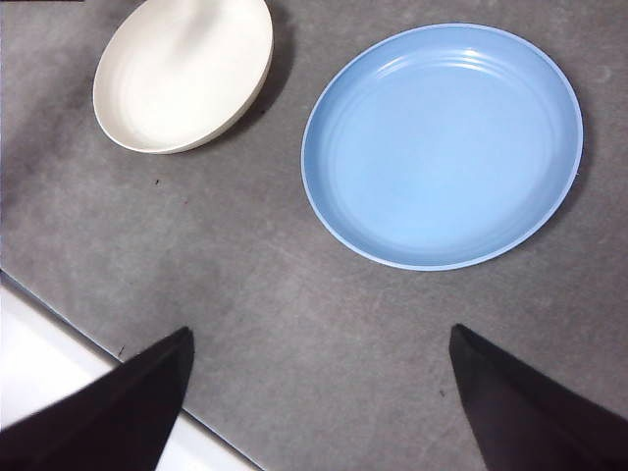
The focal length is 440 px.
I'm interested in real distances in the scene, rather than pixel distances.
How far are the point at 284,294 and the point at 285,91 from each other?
0.629 feet

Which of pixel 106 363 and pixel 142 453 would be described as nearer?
pixel 142 453

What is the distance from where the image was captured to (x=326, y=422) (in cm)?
31.3

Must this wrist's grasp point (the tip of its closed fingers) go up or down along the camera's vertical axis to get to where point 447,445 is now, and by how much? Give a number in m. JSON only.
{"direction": "down", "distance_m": 0.107}

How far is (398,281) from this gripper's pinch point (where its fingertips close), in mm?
213

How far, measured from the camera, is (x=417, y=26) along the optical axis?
392 mm

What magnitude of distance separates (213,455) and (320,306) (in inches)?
5.31

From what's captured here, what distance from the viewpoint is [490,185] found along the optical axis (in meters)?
0.324

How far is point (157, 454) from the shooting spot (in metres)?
0.103

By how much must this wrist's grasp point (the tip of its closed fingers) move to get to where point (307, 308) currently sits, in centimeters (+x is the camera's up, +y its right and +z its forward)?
(-2.8, -1.2, 22.0)

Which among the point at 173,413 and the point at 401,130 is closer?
the point at 173,413

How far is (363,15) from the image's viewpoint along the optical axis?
1.355 ft

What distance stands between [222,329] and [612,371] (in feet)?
0.896

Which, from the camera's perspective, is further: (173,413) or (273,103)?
(273,103)

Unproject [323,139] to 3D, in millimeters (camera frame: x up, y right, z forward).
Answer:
(79, 1, 369)

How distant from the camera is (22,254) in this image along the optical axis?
0.453 metres

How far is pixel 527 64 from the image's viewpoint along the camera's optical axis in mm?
329

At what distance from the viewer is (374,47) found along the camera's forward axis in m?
0.366

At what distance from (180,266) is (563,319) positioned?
300 millimetres

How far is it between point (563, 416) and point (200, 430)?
31.7 centimetres

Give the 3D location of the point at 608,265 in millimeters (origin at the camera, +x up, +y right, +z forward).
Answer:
(-20, 187, 289)

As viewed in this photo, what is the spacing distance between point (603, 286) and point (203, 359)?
11.54 inches

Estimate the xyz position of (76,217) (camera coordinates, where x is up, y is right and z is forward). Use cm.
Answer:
(1.7, -24.6, 44.5)

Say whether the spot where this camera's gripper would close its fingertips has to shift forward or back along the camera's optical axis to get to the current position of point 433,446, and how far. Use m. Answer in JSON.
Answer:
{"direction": "forward", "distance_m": 0.165}

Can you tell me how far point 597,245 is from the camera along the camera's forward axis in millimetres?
295

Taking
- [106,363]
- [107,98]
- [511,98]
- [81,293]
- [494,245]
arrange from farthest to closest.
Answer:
[107,98]
[81,293]
[106,363]
[511,98]
[494,245]

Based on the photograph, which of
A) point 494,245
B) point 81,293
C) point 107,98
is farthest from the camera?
point 107,98
